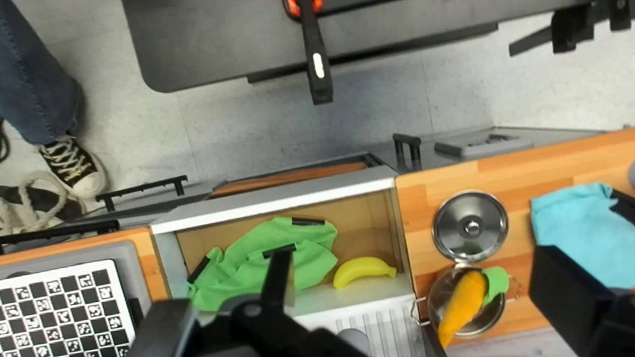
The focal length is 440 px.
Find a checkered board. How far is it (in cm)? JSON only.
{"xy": [46, 332], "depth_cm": 55.5}
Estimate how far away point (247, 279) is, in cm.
66.4
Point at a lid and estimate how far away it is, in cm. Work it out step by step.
Location: (472, 216)
Edge pixels: (433, 226), (507, 226)
Apparent size = 507 - 433 = 74 px
Real size ≈ 9.3 cm
Distance from the camera = focal length · real size / apparent size = 440 · 9.3 / 74 = 55.3 cm
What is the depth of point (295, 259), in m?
0.653
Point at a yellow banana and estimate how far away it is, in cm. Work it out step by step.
Location: (362, 267)
Edge pixels: (335, 275), (387, 265)
Apparent size = √((387 - 335)² + (275 - 265)²) = 53 px
Real size ≈ 8.3 cm
Distance from the camera = focal length · real size / apparent size = 440 · 8.3 / 53 = 68.9 cm
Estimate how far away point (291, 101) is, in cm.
111.9
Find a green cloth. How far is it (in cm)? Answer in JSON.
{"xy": [232, 275], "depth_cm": 66.8}
